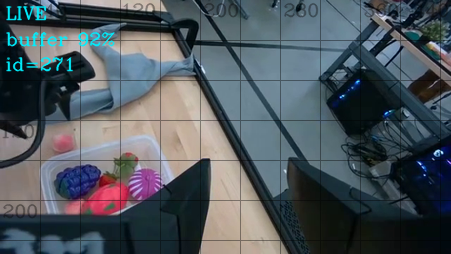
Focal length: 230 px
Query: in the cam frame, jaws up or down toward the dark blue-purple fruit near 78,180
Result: down
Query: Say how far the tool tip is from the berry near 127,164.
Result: roughly 33.9 centimeters
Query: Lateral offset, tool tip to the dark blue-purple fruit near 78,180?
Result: left: 22.9 centimeters
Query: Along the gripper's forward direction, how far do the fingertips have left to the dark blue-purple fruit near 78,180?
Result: roughly 19.0 centimeters
